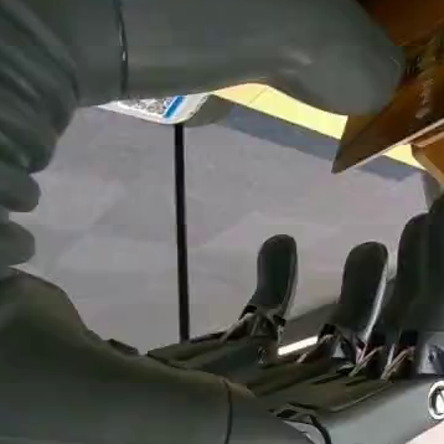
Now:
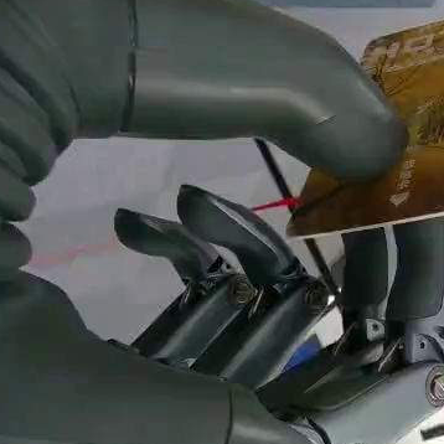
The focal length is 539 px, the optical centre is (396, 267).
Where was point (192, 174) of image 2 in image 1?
[128, 228]
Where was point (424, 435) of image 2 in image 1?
out of view
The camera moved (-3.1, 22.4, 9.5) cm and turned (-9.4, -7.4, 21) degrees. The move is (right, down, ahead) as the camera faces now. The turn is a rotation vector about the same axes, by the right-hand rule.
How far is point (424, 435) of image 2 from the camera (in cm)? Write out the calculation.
In image 1: out of view, so can't triangulate
Depth ≈ 340.7 cm
